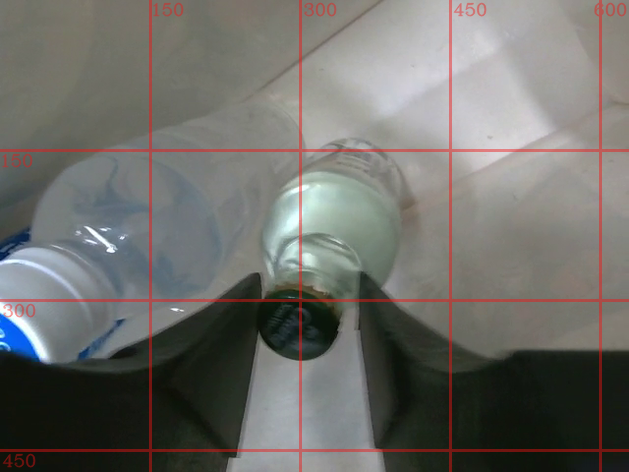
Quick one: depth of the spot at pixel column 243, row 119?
21.0 centimeters
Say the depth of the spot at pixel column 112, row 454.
5.2 centimeters
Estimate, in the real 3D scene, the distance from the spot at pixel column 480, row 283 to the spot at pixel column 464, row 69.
13.2 centimeters
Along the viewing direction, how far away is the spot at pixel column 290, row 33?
21.2 centimeters
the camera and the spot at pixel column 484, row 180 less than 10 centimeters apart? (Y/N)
N
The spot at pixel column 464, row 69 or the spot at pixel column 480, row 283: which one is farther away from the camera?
the spot at pixel column 464, row 69
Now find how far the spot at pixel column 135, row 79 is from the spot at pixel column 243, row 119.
6.4 centimeters
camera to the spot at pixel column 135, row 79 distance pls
15.5 centimeters
